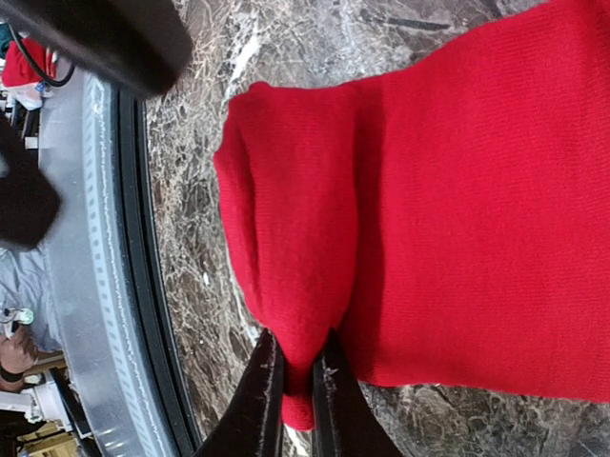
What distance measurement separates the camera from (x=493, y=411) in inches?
2.54

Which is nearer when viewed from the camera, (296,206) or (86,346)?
(296,206)

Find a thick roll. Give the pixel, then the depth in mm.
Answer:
[295,238], 69 mm

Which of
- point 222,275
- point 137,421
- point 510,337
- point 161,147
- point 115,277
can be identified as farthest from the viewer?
point 137,421

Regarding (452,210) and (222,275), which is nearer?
(452,210)

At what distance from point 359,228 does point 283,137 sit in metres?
0.03

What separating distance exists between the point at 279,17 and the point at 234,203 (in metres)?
0.07

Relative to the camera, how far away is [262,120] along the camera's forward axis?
0.235 ft

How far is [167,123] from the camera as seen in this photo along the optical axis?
146 millimetres

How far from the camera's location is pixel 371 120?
73mm

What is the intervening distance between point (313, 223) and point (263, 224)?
0.01 m

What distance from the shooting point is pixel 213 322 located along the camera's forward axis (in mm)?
136

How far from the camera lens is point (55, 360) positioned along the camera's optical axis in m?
0.70

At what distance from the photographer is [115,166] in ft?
0.64

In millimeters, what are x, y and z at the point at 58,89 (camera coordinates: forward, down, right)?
(345, -196, -331)

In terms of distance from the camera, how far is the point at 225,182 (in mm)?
77

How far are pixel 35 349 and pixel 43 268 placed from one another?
24.8 cm

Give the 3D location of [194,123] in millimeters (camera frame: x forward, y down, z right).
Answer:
(131, -46, -43)
